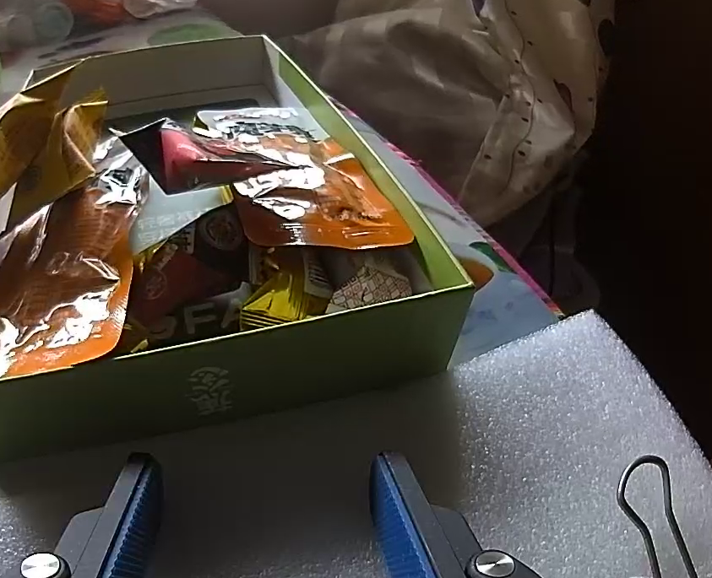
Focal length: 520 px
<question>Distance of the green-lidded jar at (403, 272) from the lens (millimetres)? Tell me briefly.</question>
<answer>I'd need a view that shows the green-lidded jar, and this one doesn't.</answer>
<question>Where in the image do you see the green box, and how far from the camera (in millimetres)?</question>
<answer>(195, 382), 121 millimetres</answer>
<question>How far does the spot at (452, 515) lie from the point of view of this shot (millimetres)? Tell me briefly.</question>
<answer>91 millimetres from the camera.</answer>
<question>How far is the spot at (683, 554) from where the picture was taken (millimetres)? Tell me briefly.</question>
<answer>It's roughly 109 millimetres from the lens.</answer>
